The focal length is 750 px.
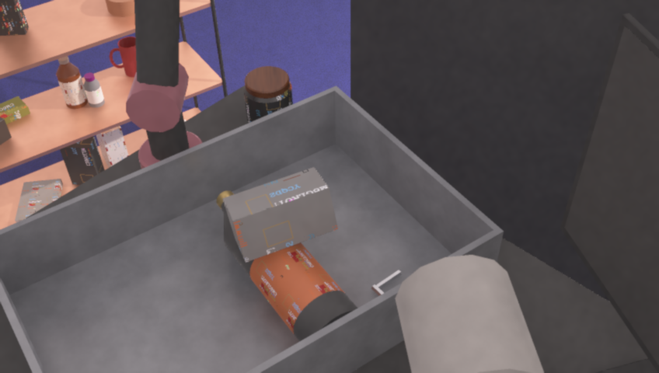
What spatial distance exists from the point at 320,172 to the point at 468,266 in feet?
2.16

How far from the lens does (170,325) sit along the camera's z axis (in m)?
1.06

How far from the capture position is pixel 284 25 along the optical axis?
3230 millimetres

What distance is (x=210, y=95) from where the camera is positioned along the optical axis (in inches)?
113.59

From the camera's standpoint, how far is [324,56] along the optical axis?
120.45 inches

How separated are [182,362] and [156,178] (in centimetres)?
28.4

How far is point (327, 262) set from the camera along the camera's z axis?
1135 millimetres

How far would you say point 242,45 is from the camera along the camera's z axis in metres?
3.13

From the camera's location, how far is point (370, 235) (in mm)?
1173

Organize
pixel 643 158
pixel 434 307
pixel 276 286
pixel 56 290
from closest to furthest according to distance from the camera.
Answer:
1. pixel 434 307
2. pixel 643 158
3. pixel 276 286
4. pixel 56 290

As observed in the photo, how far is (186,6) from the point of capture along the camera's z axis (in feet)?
7.29

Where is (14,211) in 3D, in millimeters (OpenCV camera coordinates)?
(-1026, 82, 2445)

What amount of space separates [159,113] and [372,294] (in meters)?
0.43

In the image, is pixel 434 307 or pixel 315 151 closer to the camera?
pixel 434 307

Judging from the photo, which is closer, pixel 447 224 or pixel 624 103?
pixel 624 103

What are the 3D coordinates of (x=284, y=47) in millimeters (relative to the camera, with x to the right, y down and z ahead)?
(-188, -578, 3112)

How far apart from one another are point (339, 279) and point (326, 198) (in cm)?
15.6
